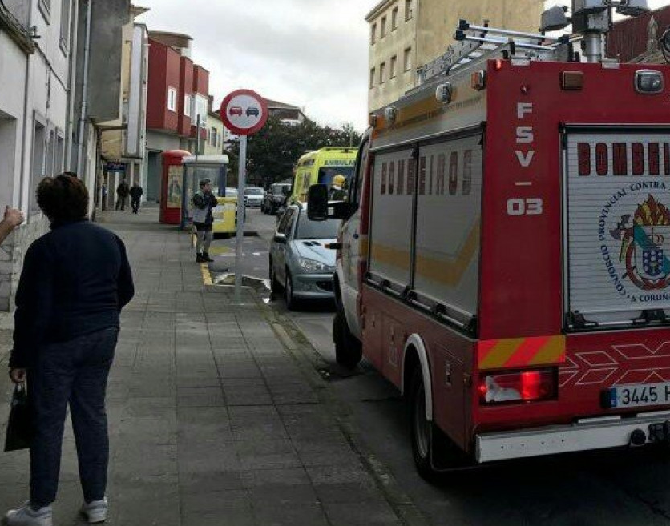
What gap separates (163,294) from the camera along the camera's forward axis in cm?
1307

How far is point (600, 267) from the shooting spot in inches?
166

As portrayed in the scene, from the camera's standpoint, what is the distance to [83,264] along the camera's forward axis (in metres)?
3.96

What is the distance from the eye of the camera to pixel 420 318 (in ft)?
16.5

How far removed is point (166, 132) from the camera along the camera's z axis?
174 feet

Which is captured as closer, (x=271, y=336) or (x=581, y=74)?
(x=581, y=74)

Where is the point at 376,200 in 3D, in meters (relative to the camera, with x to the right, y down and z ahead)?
(0.33, -0.49, 6.49)

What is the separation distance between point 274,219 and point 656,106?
36844mm

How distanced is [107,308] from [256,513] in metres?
1.34

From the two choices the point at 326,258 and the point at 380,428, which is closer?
the point at 380,428

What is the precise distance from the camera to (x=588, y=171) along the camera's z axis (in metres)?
4.19

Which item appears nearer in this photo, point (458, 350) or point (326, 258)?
point (458, 350)

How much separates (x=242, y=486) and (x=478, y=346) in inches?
66.8

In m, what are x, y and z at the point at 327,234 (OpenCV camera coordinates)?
(-0.12, -0.45, 12.84)

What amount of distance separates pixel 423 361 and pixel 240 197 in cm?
771

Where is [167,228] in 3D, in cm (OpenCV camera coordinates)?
(-584, -120, 2867)

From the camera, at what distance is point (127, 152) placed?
122 feet

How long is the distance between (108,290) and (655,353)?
2.84 m

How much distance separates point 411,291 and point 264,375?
2.75m

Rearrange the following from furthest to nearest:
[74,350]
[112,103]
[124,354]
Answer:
[112,103] > [124,354] > [74,350]

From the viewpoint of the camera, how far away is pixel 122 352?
8400 millimetres

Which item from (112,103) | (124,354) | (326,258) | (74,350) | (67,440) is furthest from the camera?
(112,103)

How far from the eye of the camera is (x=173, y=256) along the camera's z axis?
1926 centimetres
